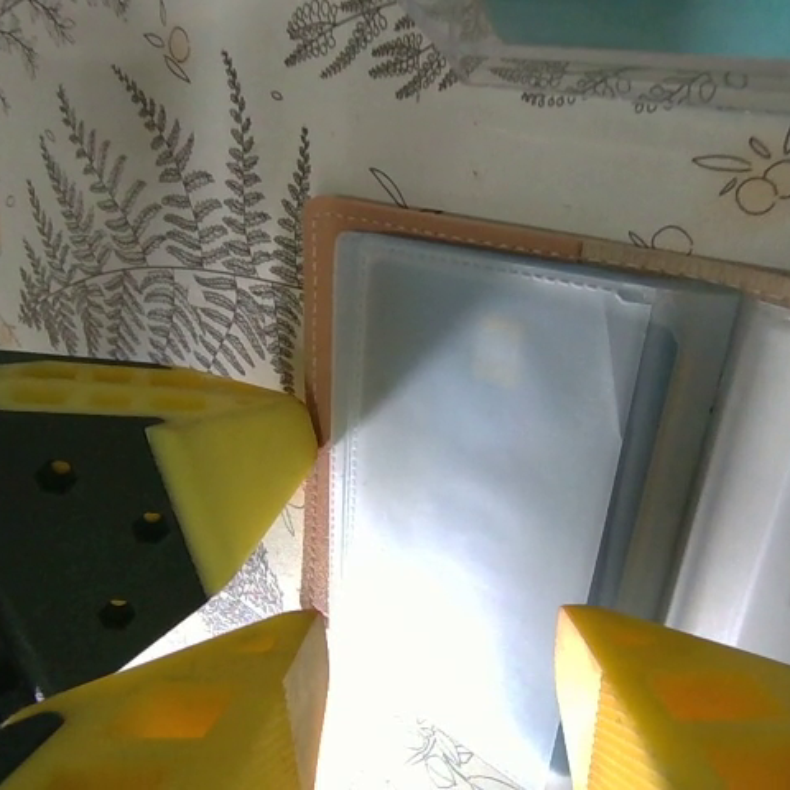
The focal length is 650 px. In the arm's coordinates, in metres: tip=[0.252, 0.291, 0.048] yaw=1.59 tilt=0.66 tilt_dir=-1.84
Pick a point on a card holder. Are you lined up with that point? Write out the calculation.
Card holder: at (463, 461)
Where the gripper would land if lowered vertically: (514, 576)
Offset right in the image: about -0.010 m
Offset up in the image: about 0.019 m
Image right, in the arm's axes = (cos(yaw), sin(yaw)) = (cos(1.59), sin(1.59)) = (-0.019, 1.000)
Image up, in the arm's axes = (-sin(yaw), cos(yaw)) = (-1.000, -0.019)
Move = offset right * image right + offset up * image up = -0.010 * (-0.019, 1.000) + 0.019 * (-1.000, -0.019) = (-0.019, -0.010) m
Target = tip + move = (0.252, 0.291) + (-0.019, -0.010) = (0.233, 0.281) m
Length of the move = sqrt((-0.019)^2 + (-0.010)^2) = 0.021 m
Lined up (within 0.02 m)? 0.021 >= 0.02, so no
